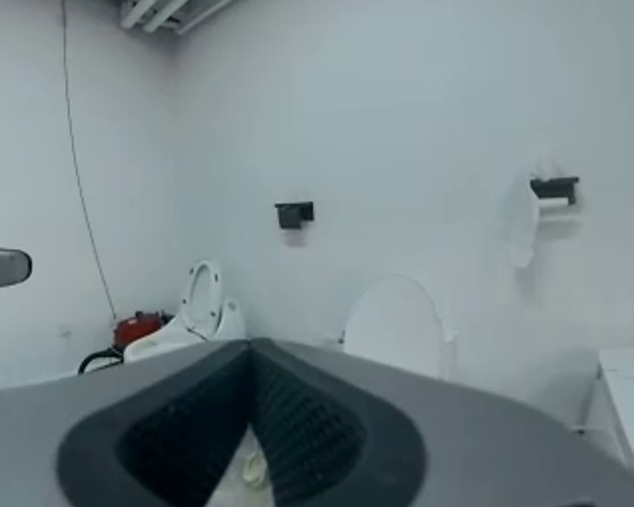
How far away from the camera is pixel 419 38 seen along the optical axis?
1141 millimetres

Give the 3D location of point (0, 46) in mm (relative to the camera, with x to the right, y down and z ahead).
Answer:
(-1861, -1184, 884)

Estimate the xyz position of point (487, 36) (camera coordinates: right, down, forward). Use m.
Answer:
(0.759, -0.835, 1.013)

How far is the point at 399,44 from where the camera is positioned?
118.8 centimetres

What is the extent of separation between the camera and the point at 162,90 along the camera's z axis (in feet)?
6.213

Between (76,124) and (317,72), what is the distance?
156.9 centimetres

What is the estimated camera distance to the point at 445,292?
1330mm

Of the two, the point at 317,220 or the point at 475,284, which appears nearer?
the point at 475,284

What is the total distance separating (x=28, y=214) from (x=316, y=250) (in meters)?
1.692

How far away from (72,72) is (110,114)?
0.400 meters

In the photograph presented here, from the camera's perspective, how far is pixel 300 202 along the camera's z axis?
5.276 ft

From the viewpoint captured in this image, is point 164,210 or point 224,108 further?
point 164,210

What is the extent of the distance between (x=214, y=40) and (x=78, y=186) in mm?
1416

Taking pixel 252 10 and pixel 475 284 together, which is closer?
pixel 475 284

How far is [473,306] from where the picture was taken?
1.280 metres

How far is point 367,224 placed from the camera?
1449mm

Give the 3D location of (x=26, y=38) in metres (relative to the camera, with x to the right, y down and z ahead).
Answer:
(-1.780, -1.300, 1.004)

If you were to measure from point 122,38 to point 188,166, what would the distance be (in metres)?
1.154

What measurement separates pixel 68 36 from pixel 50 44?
0.152 meters

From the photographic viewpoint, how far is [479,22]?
100.8cm

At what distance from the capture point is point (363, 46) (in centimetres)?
126.3
